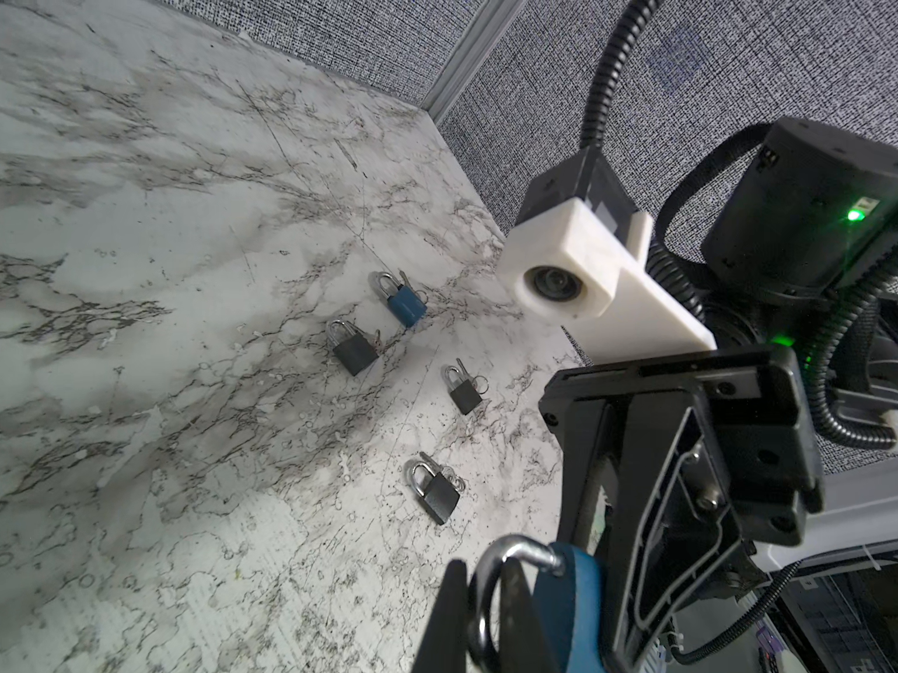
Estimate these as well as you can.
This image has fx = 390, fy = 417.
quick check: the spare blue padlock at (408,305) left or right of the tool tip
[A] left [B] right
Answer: A
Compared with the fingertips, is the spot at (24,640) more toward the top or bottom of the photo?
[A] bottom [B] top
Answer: A
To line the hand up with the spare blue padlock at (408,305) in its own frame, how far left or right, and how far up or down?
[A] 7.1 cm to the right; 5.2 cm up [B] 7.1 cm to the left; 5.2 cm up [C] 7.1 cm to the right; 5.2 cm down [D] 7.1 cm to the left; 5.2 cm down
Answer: D
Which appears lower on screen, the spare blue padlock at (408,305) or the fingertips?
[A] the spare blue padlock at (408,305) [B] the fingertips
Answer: B
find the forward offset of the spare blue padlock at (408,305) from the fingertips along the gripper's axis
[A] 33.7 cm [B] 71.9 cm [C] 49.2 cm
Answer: A
